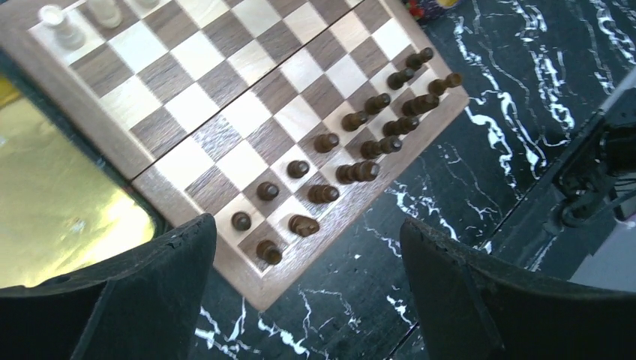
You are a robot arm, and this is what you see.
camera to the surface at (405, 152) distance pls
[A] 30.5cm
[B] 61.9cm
[A] 30.5cm

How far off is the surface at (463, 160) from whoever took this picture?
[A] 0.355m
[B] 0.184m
[A] 0.355m

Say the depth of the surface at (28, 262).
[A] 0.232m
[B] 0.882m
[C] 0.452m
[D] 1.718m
[A] 0.232m

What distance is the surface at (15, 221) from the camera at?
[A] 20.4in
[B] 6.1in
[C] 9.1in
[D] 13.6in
[C] 9.1in

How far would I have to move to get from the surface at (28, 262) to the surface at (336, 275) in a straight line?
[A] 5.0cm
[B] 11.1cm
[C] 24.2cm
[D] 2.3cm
[C] 24.2cm

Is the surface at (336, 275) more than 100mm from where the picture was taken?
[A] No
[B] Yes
[B] Yes

